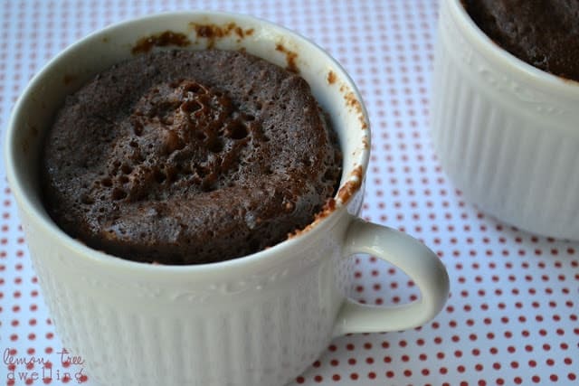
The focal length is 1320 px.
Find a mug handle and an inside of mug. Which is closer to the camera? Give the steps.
Mug handle: at (405, 262), depth ≈ 31.4 cm
Inside of mug: at (186, 37), depth ≈ 35.7 cm
Depths: 31.4 < 35.7
Answer: mug handle
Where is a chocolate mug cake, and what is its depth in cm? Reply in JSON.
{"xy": [190, 158], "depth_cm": 32.7}
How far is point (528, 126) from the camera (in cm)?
35.2
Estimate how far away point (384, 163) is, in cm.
40.3
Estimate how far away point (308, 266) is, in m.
0.309
